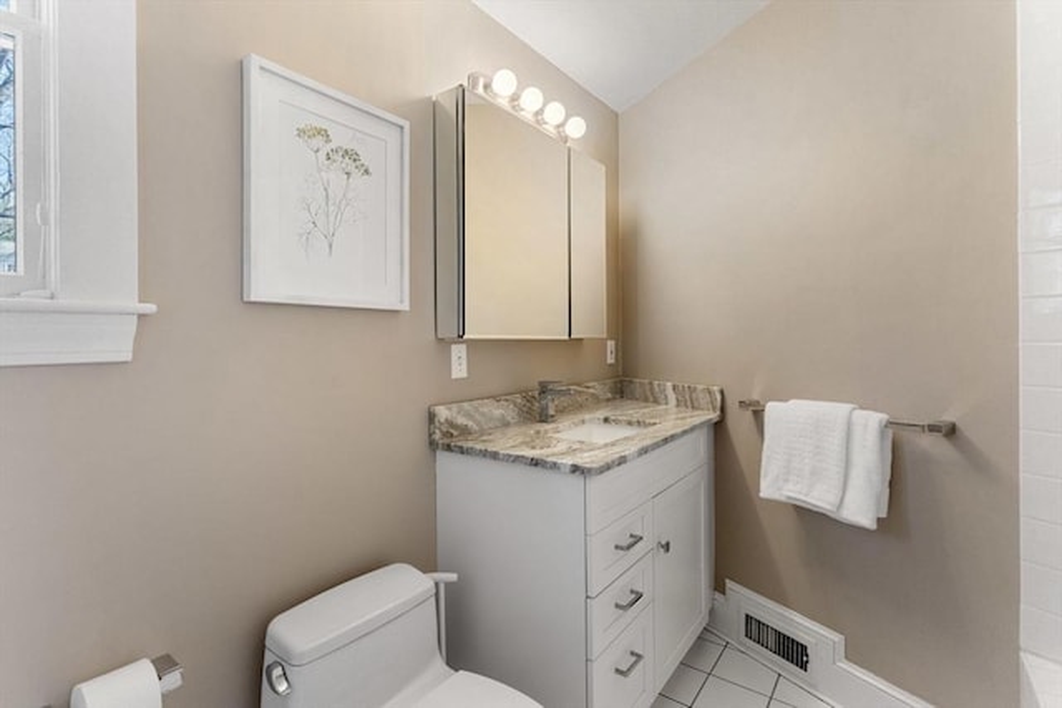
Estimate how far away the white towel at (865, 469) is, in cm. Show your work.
Opposite edges: (879, 412), (856, 526)
True size ≈ 35.2 cm
Size in pixels = √((879 − 856)² + (526 − 412)²) = 116 px
Focal length ≈ 500 px
Depth = focal length × true size ÷ size in pixels = 500 × 35.2 ÷ 116 = 151.7 cm
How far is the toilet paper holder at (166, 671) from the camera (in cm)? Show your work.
Opposite edges: (163, 654), (175, 690)
True size ≈ 7.2 cm
Size in pixels = √((175 − 163)² + (690 − 654)²) = 38 px
Depth = focal length × true size ÷ size in pixels = 500 × 7.2 ÷ 38 = 94.7 cm
